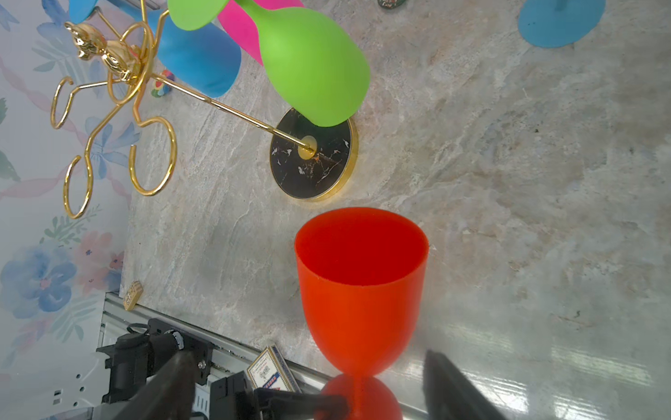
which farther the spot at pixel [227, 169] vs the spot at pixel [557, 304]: the spot at pixel [227, 169]
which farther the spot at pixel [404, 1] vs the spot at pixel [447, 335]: the spot at pixel [404, 1]
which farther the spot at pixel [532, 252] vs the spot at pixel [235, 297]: the spot at pixel [235, 297]
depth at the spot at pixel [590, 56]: 34.5 cm
